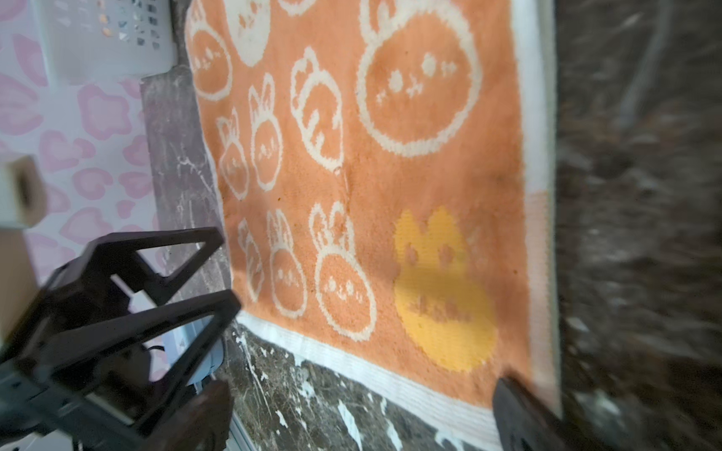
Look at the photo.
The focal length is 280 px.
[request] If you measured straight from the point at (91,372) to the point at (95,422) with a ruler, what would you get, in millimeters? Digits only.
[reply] 24
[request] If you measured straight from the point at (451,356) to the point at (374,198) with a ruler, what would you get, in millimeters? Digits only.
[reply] 67
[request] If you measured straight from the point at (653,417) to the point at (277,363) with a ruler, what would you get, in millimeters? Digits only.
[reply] 229
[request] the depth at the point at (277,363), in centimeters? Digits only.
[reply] 23.7
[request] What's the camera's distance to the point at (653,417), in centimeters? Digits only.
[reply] 7.0
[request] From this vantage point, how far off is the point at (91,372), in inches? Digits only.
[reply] 5.0
